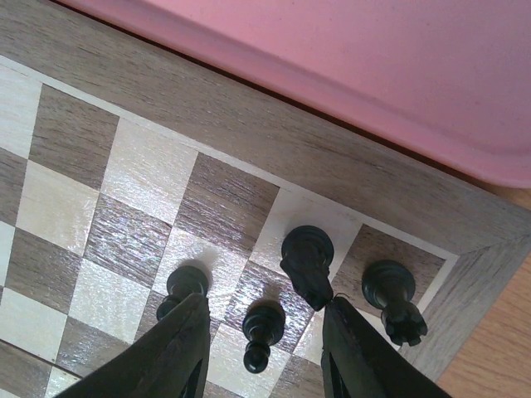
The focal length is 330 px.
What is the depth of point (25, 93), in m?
0.12
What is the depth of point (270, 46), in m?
0.12
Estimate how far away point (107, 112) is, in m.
0.11
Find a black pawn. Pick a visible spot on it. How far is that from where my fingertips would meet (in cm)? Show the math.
Where the fingertips would meet: pixel (269, 313), depth ≈ 9.5 cm
Black pawn: pixel (262, 327), depth ≈ 11.6 cm
Forward = object depth - fingertip depth = 11.6 - 9.5 = 2.1 cm
Right of the fingertips ≈ -0.2 cm
Down from the fingertips ≈ 1.2 cm
Total distance = √(forward² + right² + down²) = √(2.1² + (-0.2)² + 1.2²) = 2.4 cm
